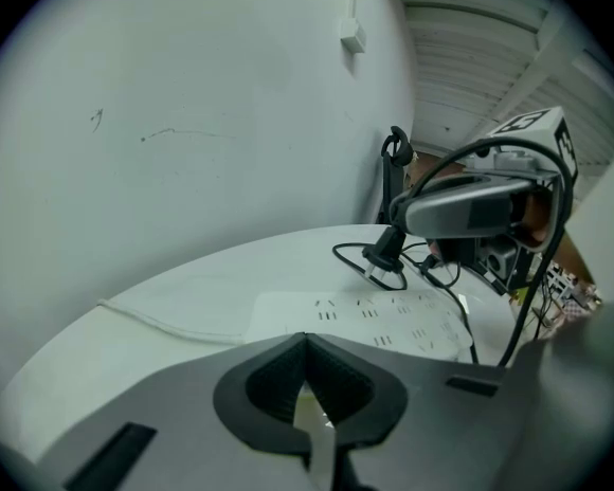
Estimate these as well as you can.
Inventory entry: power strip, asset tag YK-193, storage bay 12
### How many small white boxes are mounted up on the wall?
Just one

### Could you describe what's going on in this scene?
A gripper with dark jaws points toward a white table against a pale wall, where a white power strip with a cable is lying. On the right, another handheld gripper device with a black-and-white marker on it is near a black plug above the strip. The view is a wide fisheye one, with a white beamed ceiling in the upper right.

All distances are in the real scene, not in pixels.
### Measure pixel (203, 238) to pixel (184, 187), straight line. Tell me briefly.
roughly 9.0 cm

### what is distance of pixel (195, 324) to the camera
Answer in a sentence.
Pixel (195, 324) sits about 13.8 cm away.

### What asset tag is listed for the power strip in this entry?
The asset tag listed for the power strip is YK-193.

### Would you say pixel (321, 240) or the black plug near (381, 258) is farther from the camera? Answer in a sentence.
Pixel (321, 240) is further away.

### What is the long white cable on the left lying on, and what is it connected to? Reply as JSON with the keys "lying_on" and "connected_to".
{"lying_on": "white table", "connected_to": "white power strip"}

